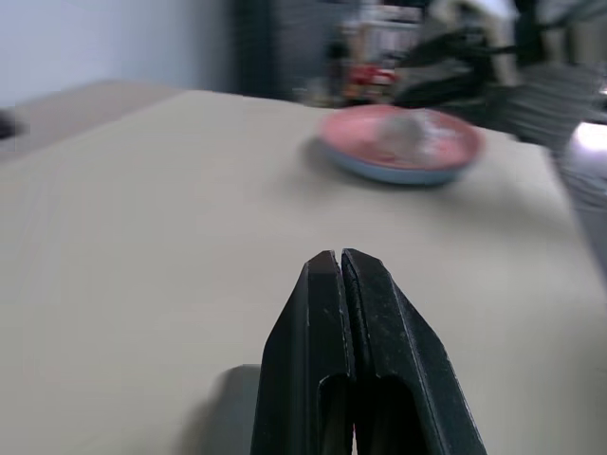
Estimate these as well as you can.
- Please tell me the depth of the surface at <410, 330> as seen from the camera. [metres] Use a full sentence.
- From the viewpoint of this photo, the surface at <410, 330> is 0.067 meters away.
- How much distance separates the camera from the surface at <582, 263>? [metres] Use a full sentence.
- Measured from the camera, the surface at <582, 263> is 0.296 meters away.
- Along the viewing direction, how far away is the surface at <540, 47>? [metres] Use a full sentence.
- The distance between the lens and the surface at <540, 47> is 0.333 meters.
